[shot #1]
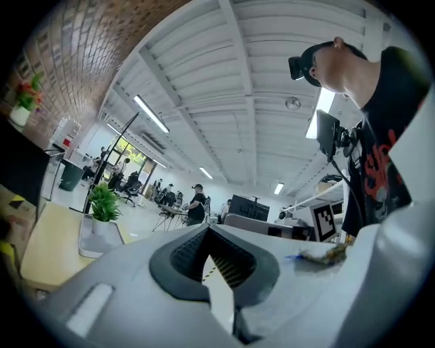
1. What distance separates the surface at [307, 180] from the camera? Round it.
3.0 m
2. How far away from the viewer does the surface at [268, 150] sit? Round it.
2.5 m
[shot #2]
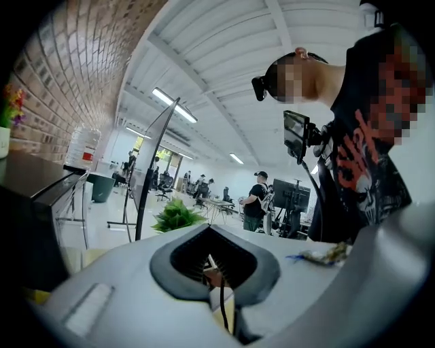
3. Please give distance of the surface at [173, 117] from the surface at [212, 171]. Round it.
2.7 m
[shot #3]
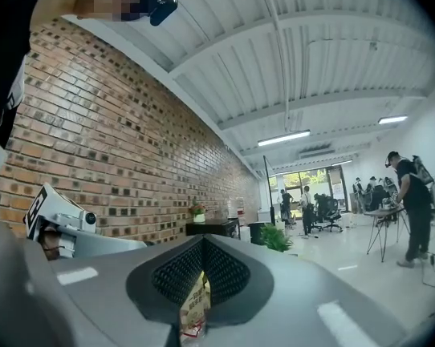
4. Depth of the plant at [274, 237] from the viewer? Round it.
0.7 m
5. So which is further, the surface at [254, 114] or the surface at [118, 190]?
The surface at [254, 114]
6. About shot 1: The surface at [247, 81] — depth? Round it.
1.1 m
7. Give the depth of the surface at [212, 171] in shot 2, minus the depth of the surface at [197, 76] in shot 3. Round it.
3.2 m
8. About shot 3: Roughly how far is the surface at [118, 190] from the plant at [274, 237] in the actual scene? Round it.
1.0 m
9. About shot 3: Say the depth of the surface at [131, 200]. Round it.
0.7 m
